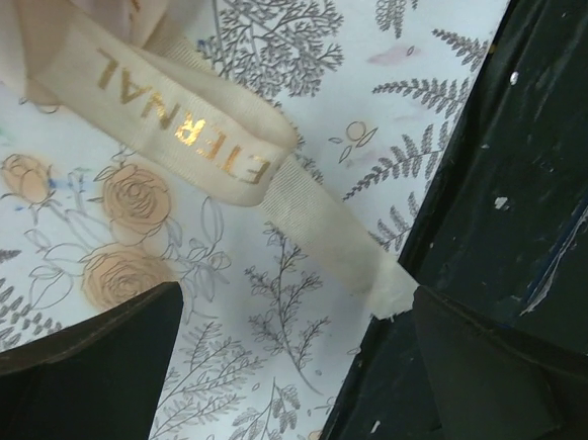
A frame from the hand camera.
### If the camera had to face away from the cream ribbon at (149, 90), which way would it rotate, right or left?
right

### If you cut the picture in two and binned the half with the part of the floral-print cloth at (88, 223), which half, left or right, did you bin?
left

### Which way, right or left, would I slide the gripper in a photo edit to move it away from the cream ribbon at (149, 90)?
right

